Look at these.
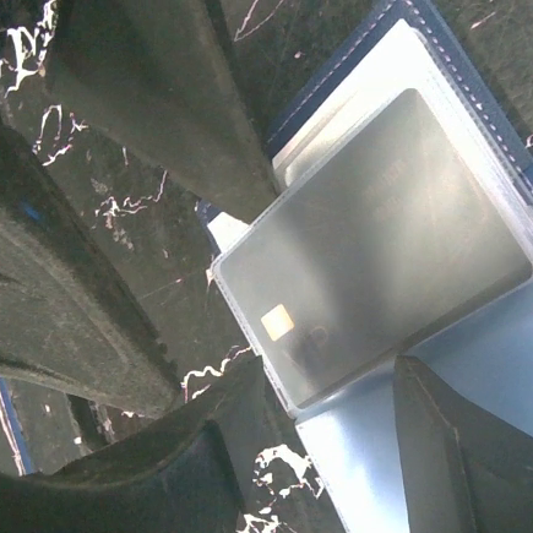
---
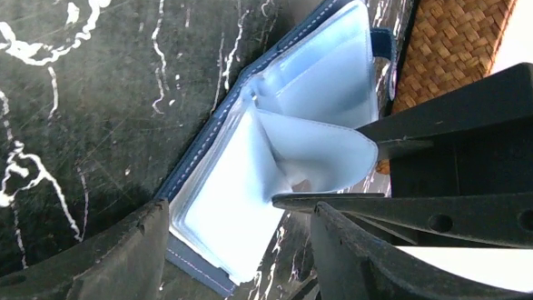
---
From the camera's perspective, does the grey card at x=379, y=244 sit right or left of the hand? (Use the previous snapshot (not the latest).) right
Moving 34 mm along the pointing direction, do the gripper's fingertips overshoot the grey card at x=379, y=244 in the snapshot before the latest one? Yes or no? yes
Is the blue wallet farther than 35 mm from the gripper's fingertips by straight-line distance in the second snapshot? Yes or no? yes
